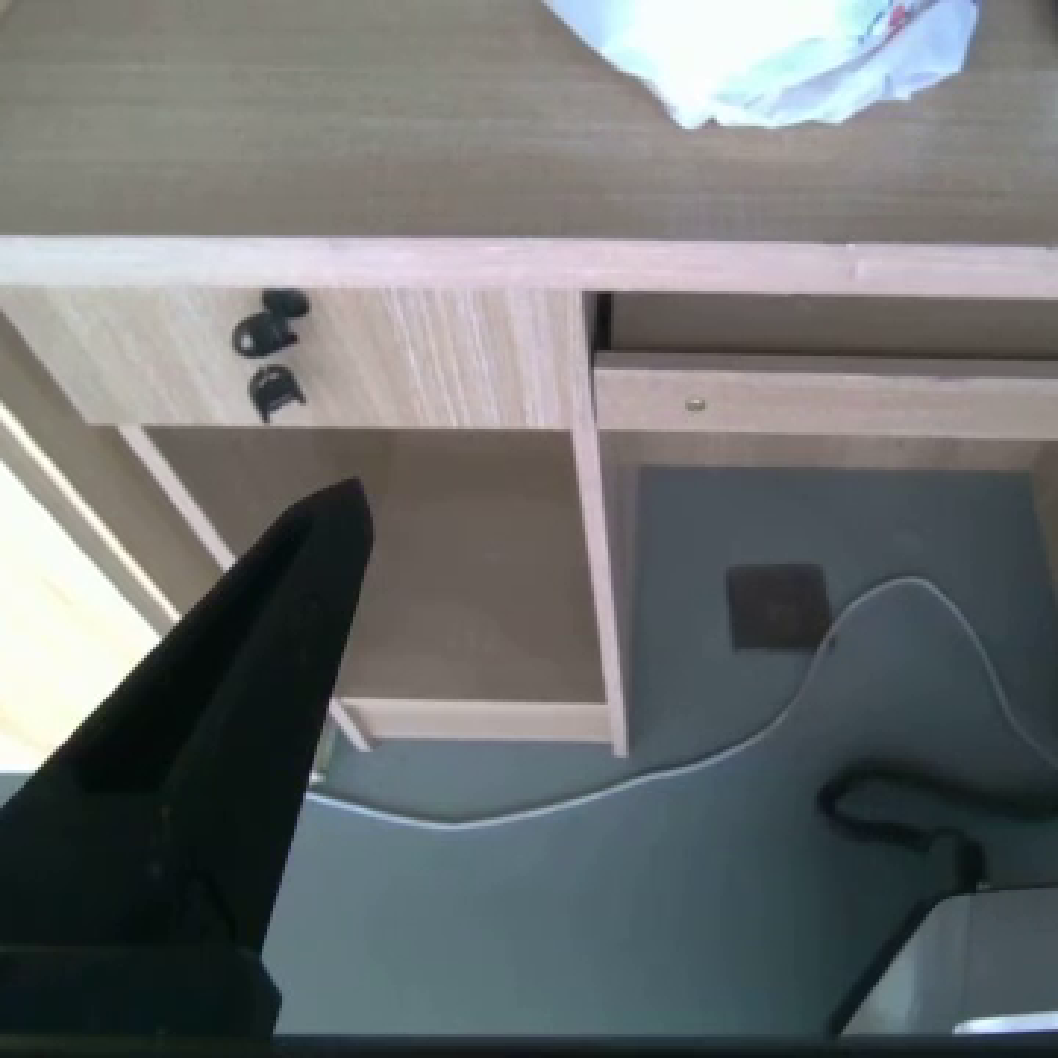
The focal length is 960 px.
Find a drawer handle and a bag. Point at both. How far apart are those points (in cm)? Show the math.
Drawer handle: at (265, 336), depth ≈ 42.8 cm
Bag: at (768, 63), depth ≈ 40.2 cm
Offset across the image ≈ 24.7 cm
Depth offset = 42.8 − 40.2 = 2.6 cm
Straight-line distance = √(offset across the image² + depth offset²) = √(24.7² + 2.6²) = 24.8 cm
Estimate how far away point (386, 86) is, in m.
0.46
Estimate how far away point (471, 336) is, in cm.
46.2
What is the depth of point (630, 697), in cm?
97.8
